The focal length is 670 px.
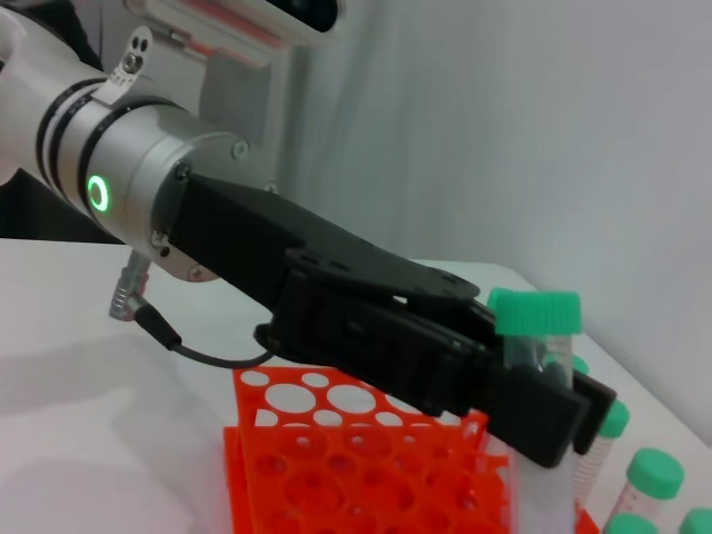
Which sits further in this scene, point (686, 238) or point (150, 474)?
point (686, 238)

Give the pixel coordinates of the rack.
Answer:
(335, 468)

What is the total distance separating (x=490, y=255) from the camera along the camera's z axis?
0.787m

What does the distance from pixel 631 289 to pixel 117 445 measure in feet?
1.421

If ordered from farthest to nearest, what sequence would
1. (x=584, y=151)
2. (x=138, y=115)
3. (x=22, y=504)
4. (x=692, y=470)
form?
(x=584, y=151) > (x=692, y=470) > (x=22, y=504) > (x=138, y=115)

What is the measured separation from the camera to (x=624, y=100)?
605 millimetres

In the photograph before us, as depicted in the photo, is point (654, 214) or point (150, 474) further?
point (654, 214)

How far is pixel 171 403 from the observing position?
0.429 m

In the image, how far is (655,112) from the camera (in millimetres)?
573

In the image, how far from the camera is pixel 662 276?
562 mm

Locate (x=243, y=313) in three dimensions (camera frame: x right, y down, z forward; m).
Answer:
(-0.097, 0.036, 0.542)

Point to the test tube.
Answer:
(533,354)

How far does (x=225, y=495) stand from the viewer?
14.66 inches

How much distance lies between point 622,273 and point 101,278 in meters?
0.443

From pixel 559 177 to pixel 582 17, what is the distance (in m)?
0.154

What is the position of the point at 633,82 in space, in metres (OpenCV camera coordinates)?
(0.237, -0.163, 0.596)

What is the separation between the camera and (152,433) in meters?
0.402

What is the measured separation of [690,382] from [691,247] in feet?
0.347

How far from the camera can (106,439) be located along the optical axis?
39.0 cm
